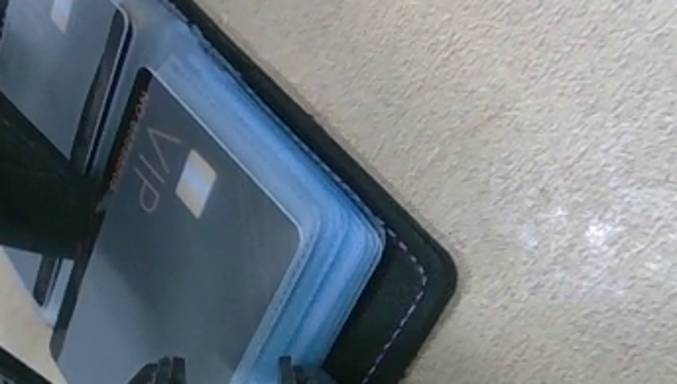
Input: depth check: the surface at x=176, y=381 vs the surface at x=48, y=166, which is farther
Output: surface at x=48, y=166
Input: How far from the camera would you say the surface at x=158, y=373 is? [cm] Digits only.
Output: 13
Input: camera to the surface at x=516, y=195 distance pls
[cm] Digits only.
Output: 13
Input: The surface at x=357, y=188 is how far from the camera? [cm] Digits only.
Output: 15
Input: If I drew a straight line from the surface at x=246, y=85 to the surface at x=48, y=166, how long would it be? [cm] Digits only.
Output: 5
